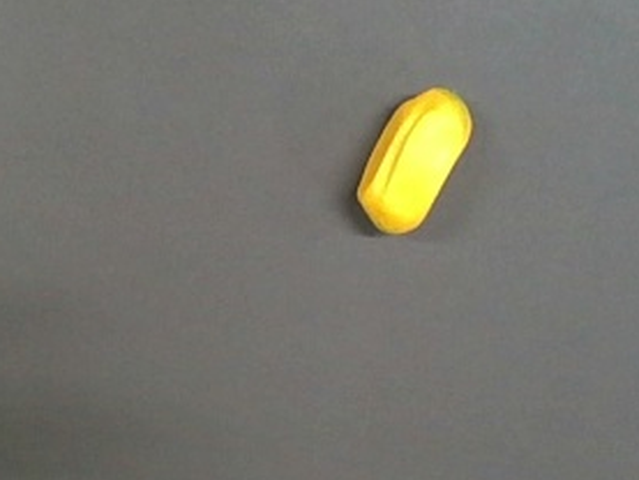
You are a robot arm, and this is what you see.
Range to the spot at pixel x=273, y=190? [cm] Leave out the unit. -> 53.3
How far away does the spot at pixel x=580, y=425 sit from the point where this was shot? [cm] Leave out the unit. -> 58.6
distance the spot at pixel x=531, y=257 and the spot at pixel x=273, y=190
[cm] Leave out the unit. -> 16.2
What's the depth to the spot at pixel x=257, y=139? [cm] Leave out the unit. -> 52.6
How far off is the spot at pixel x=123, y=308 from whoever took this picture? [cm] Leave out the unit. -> 53.7
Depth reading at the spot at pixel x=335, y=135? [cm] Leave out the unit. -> 53.1
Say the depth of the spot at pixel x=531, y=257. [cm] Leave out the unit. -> 55.9
